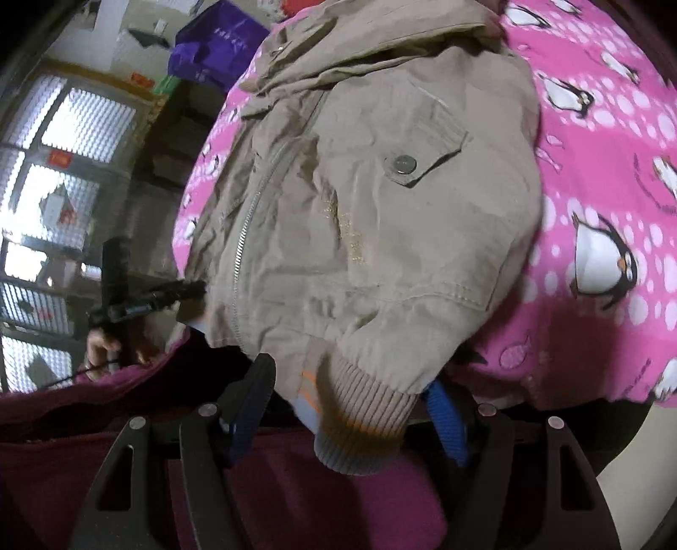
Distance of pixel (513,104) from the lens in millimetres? 102 mm
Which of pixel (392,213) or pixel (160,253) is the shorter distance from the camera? Pixel (392,213)
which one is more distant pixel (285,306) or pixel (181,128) Pixel (181,128)
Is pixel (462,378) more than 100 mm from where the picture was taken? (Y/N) Y
